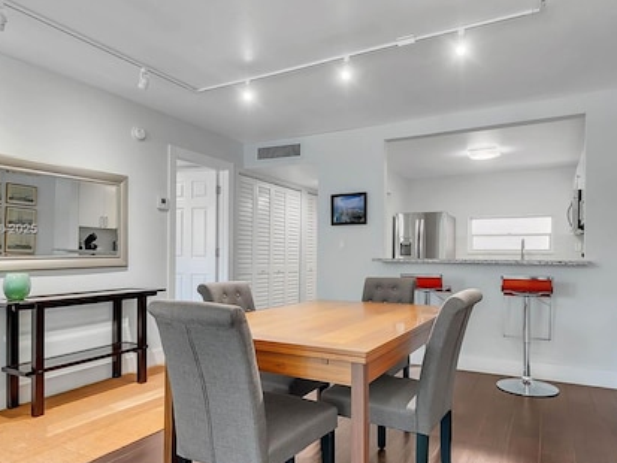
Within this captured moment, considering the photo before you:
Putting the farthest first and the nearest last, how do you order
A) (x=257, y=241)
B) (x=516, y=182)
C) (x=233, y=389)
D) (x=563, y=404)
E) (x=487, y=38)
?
(x=516, y=182) > (x=257, y=241) > (x=563, y=404) > (x=487, y=38) > (x=233, y=389)

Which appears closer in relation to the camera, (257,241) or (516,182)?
(257,241)

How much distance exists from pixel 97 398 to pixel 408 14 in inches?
136

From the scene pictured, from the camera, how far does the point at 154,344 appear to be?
4.26 meters

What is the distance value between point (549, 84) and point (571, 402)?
2486 mm

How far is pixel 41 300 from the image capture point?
304 cm

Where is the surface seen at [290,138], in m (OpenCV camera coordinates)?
(-0.21, -1.12, 5.26)

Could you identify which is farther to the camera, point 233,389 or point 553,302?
point 553,302

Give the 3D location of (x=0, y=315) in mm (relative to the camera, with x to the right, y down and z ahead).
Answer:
(-2147, 590, 3138)

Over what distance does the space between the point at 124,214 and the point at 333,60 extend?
229cm

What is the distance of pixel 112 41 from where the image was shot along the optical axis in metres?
2.87

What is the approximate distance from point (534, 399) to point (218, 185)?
388 centimetres

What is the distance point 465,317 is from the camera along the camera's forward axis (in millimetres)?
1968

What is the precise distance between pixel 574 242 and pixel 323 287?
405 centimetres

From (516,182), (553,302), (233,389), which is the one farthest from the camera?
(516,182)

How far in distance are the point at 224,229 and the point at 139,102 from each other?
172 cm

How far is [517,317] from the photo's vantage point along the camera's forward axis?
13.1 feet

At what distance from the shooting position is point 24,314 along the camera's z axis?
325cm

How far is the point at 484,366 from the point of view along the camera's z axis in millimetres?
4085

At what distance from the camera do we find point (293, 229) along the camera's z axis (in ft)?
23.1

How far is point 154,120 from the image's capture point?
14.1 ft

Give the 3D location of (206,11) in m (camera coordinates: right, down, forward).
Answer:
(-0.57, -1.24, 2.48)

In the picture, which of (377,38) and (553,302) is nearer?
(377,38)
